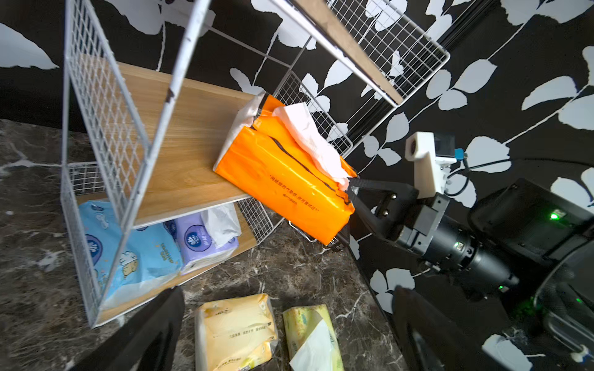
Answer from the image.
Query: How far in front of the end effector tip, along its axis, is the purple pack located at x=201, y=253? Reply in plain English.
Result: That'd be 19.1 cm.
Query: How far forward must the end effector still travel before its fingertips draw even with the blue pack located at x=149, y=260? Reply in plain English.
Result: Around 16.0 cm forward.
Query: The blue pack located at x=149, y=260 sits on which side of the fingers, left or right? Reply in plain English.
Result: Easy: left.
Query: Determine whether the purple pack located at x=201, y=253 is positioned to the right of the gripper in the frame.
Result: no
